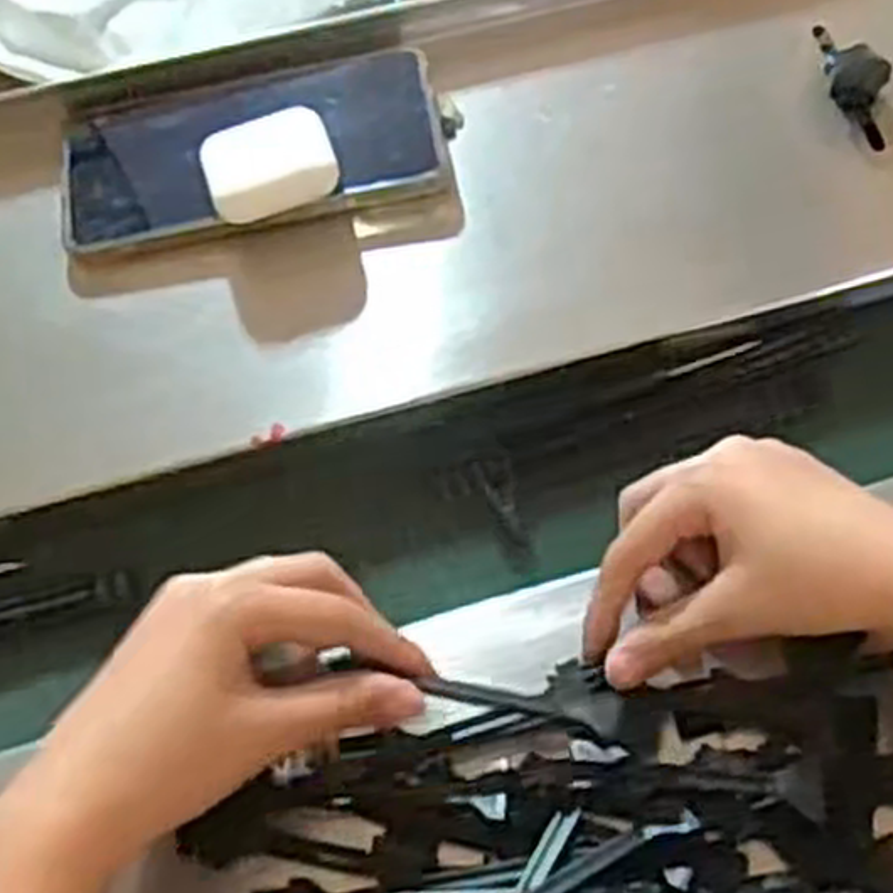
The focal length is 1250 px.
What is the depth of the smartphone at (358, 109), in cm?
53.3
